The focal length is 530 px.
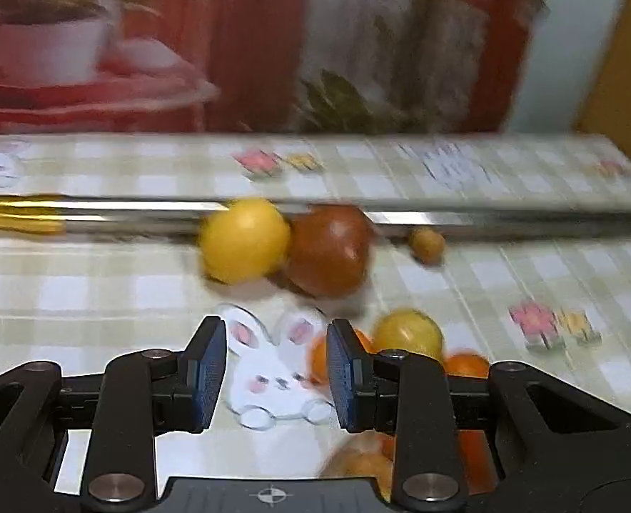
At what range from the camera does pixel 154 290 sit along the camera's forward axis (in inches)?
13.64

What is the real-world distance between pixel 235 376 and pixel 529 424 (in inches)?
9.89

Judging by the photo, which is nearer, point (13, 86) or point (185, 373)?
point (185, 373)

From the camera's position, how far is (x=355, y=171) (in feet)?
1.648

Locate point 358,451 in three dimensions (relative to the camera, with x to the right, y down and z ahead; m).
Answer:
(0.023, 0.100, 0.261)

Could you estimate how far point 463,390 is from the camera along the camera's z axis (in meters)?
0.097

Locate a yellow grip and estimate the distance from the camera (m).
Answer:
(10, 211), 0.345 m

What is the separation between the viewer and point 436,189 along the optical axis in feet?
1.643

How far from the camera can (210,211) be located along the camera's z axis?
0.381 meters

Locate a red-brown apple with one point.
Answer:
(330,251)

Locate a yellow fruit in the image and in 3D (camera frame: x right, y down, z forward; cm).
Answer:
[245, 240], at (-4.5, -1.0, 33.7)

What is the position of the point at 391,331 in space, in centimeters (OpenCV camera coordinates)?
(4.5, 4.4, 31.1)

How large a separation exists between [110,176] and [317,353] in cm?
24.0

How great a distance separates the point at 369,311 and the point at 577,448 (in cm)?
30.2

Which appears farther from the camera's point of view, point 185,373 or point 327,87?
point 327,87

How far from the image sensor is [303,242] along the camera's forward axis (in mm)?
343

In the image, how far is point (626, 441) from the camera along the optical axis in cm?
6.8

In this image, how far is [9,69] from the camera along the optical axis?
0.545m

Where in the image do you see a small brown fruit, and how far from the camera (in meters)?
[427, 246], 0.404 meters

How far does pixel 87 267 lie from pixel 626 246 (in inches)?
19.62

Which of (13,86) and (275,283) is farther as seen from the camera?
(13,86)
